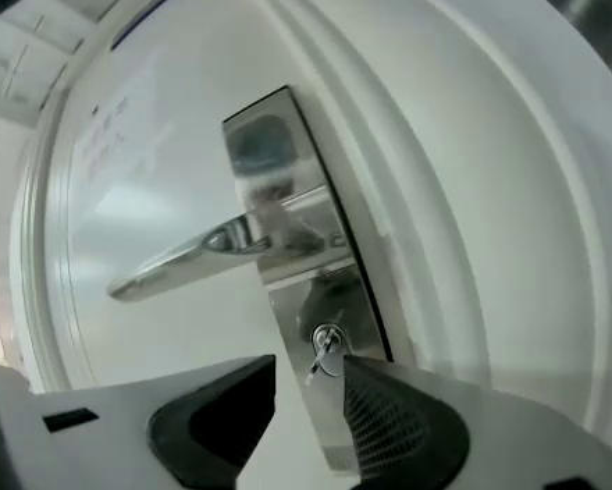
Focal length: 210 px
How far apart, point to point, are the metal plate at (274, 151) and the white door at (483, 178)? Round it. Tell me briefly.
About 5 inches, straight-line.
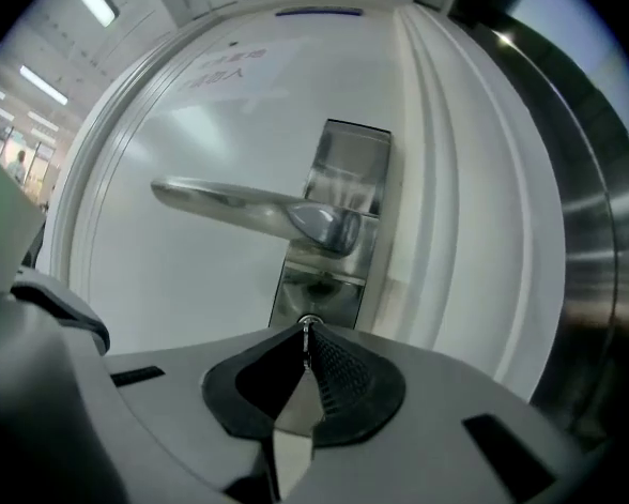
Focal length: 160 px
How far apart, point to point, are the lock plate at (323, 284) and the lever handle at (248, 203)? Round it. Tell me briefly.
About 3 inches, straight-line.
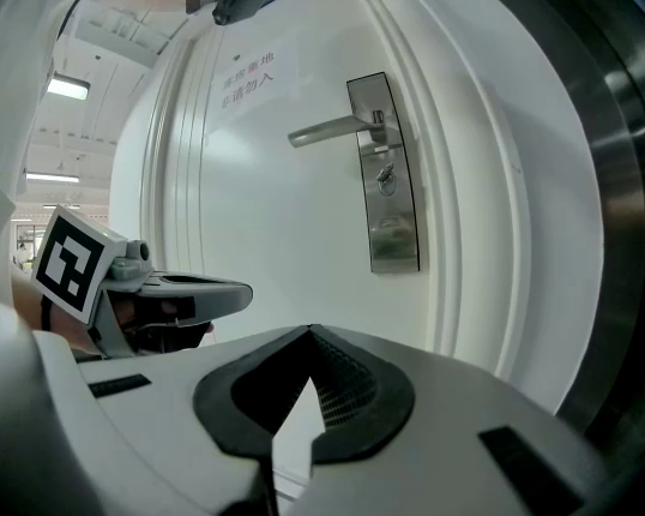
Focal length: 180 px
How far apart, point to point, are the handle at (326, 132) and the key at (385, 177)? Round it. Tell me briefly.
About 4 inches, straight-line.
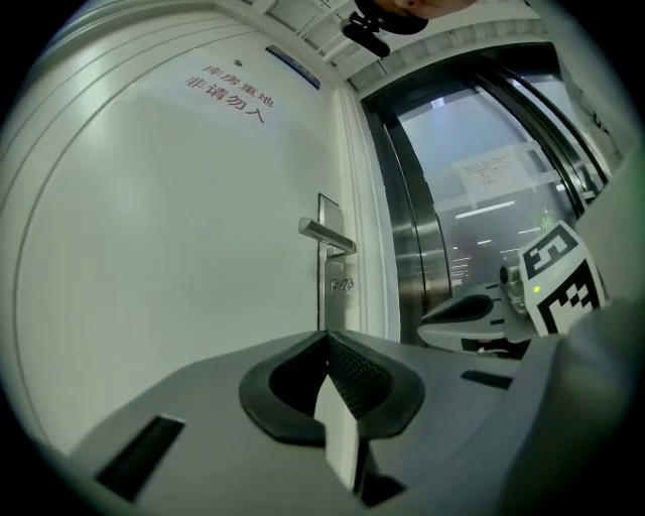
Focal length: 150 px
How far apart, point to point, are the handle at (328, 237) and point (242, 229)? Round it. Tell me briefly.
About 5 inches, straight-line.
